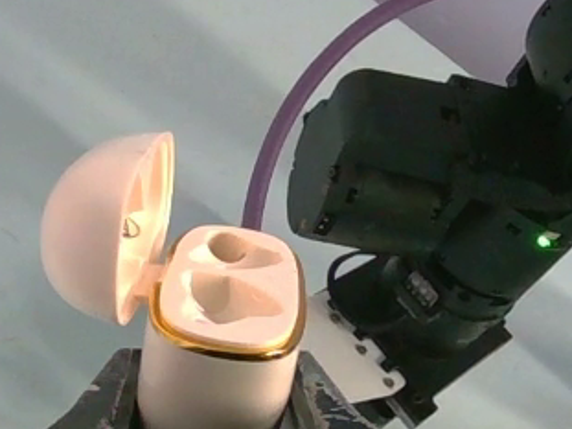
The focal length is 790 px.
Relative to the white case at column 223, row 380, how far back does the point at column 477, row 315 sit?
about 24.9 cm

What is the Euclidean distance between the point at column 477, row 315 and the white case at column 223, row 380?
about 26.7 cm

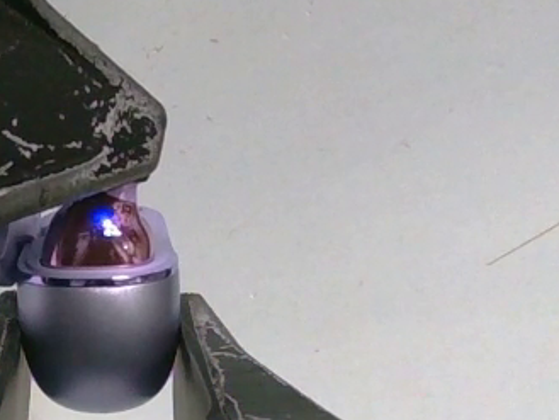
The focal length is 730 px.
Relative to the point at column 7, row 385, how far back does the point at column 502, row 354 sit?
about 22.0 cm

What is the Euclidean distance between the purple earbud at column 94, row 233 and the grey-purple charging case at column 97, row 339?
about 1.7 cm

